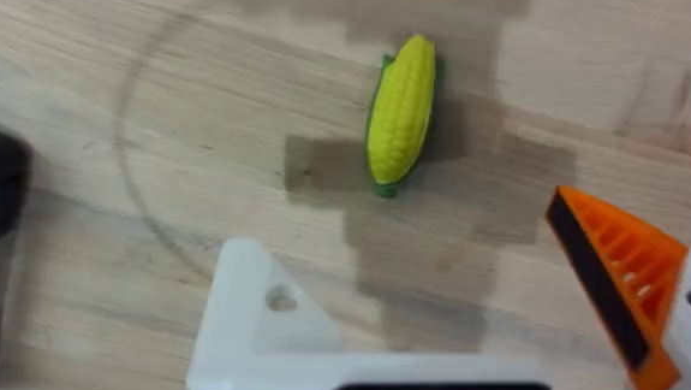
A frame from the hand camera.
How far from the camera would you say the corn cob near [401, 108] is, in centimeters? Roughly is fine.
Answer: 24 centimeters.
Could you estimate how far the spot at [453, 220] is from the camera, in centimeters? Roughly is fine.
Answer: 29 centimeters.
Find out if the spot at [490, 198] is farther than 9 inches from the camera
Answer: Yes.
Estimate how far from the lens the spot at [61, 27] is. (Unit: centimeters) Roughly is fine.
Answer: 27 centimeters.
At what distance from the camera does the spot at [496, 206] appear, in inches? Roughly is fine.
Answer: 11 inches.
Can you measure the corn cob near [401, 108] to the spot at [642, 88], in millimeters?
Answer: 153 millimeters.
